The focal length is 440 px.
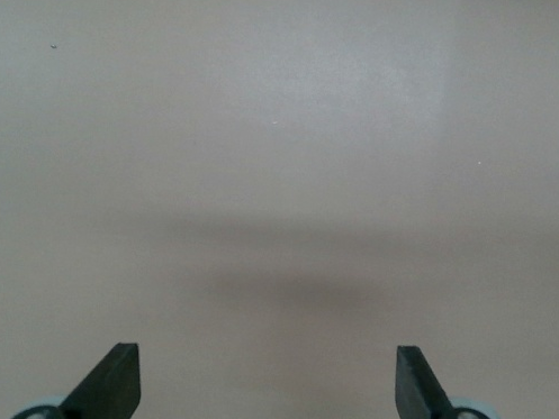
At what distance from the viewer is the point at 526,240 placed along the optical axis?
57.5 cm

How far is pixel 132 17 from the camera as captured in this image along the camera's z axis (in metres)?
0.567

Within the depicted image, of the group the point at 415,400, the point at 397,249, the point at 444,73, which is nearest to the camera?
the point at 415,400

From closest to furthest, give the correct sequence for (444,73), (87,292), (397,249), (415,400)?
(415,400)
(444,73)
(397,249)
(87,292)

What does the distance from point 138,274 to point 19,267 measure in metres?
0.175

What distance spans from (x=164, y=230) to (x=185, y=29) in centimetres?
27.2

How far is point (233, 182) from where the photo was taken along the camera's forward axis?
0.594 meters

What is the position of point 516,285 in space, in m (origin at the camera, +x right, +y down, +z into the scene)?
(0.326, 0.105, 0.587)

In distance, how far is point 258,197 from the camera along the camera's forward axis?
59.5 centimetres

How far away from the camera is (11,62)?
590 millimetres

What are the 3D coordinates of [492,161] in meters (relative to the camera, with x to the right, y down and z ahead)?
(0.281, -0.064, 0.561)

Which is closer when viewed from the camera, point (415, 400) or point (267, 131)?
point (415, 400)

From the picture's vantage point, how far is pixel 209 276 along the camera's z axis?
62.0 centimetres

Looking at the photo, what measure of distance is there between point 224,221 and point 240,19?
0.269 metres

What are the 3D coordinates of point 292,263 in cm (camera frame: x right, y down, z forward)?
(1.9, 7.4, 60.7)

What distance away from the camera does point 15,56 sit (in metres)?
0.589

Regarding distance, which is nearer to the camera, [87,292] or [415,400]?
[415,400]

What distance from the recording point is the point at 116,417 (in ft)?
0.457

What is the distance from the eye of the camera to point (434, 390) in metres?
0.119

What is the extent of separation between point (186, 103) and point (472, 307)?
0.480 metres

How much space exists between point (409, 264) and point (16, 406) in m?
0.620

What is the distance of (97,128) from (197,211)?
176mm

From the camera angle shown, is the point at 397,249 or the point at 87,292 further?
the point at 87,292
